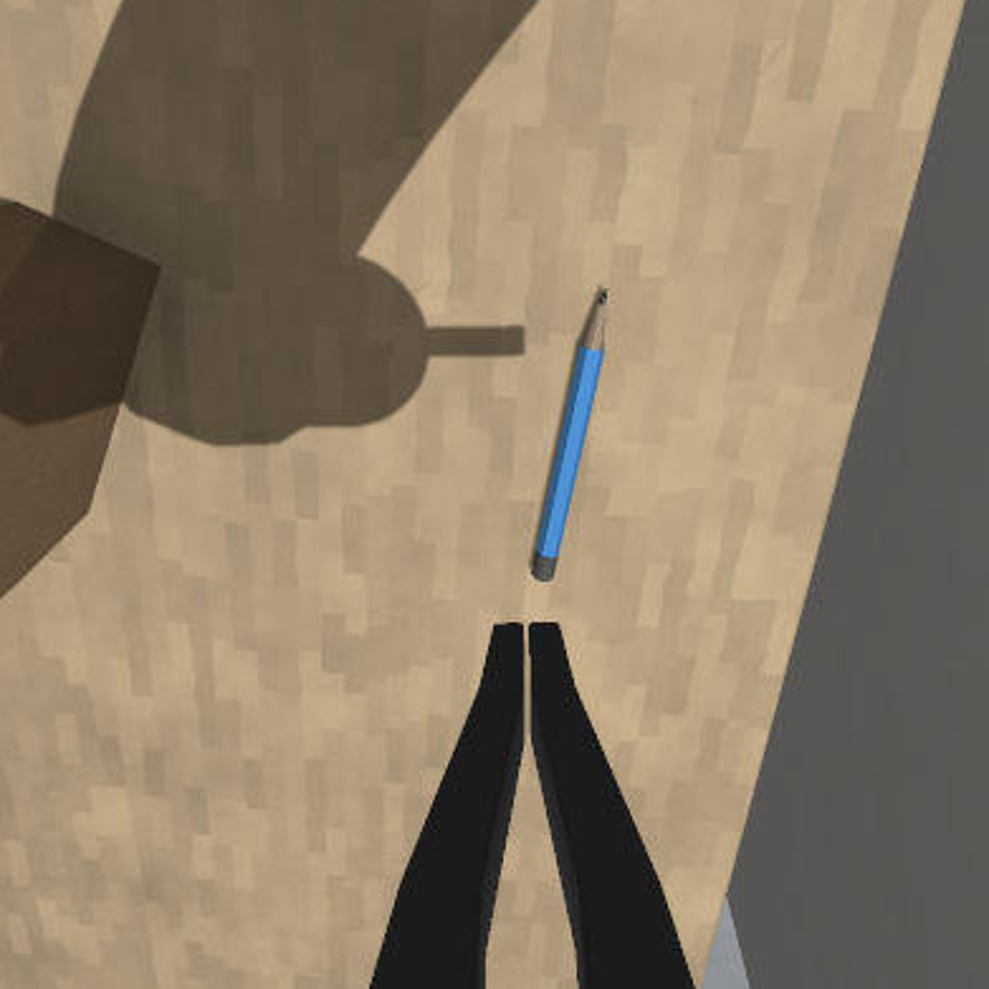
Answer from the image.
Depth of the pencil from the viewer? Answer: About 12.0in
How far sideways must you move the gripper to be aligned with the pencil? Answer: Right 0.7in
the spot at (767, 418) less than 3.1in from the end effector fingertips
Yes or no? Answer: No
